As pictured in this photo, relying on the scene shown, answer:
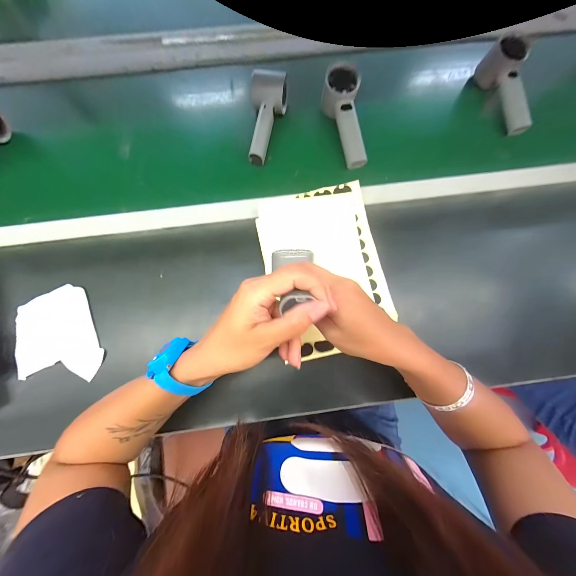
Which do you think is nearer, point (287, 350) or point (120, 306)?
point (287, 350)

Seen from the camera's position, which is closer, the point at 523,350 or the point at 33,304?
the point at 33,304

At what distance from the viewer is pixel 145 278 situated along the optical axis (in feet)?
1.23

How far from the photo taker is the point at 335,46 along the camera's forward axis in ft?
1.58

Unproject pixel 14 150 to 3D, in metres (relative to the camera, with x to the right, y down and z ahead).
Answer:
(-0.480, -0.241, 0.427)

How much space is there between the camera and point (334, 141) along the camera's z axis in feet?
1.46

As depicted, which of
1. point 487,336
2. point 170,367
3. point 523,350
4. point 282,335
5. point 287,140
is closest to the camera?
point 282,335

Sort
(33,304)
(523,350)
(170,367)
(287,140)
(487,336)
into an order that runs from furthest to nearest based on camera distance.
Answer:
(487,336) > (523,350) > (287,140) > (33,304) > (170,367)

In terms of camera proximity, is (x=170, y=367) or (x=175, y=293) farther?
(x=175, y=293)

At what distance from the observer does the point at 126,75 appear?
0.45 meters

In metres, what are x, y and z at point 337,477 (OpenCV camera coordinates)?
(0.046, 0.176, 0.226)

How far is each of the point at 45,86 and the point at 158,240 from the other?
381mm

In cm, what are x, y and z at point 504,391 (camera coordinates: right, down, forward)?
(56.4, 27.1, 63.3)

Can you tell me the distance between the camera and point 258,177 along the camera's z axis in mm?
450

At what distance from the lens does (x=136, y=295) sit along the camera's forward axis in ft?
1.23

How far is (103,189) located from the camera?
41.6cm

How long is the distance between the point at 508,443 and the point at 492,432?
15 mm

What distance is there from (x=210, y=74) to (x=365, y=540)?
2.294ft

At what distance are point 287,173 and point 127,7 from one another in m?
0.72

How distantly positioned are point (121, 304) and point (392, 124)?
74.3 centimetres

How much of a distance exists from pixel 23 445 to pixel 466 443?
0.62 meters

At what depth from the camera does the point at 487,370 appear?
0.56 metres

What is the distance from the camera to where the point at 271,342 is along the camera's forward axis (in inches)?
7.27
